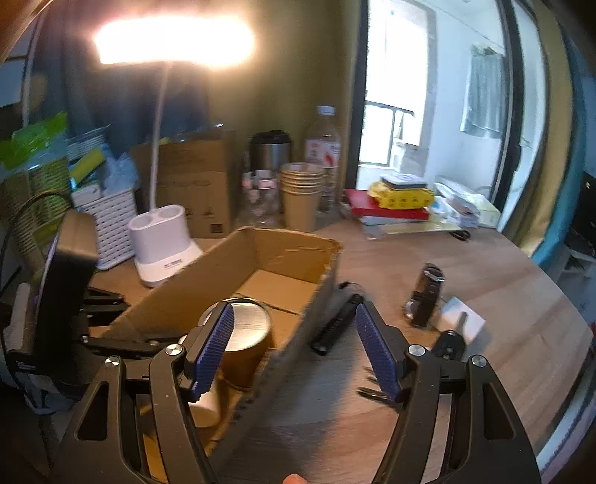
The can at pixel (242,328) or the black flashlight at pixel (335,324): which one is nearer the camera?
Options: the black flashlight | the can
the can
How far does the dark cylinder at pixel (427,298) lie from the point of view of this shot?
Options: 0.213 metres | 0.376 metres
0.213 metres
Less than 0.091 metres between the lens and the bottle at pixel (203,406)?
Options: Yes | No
No
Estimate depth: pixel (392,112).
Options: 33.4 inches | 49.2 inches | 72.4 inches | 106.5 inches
72.4 inches
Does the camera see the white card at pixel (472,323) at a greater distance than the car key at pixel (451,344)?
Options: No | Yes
Yes
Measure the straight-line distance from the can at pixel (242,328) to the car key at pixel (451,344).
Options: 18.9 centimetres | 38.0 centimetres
18.9 centimetres
